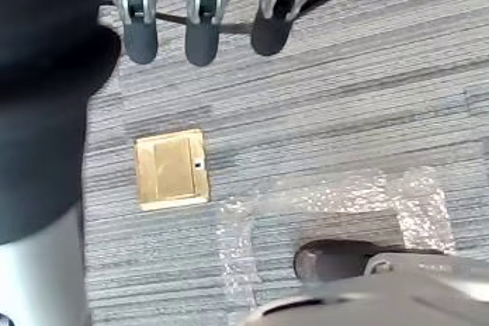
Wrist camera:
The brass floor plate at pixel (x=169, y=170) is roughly 12 cm across.
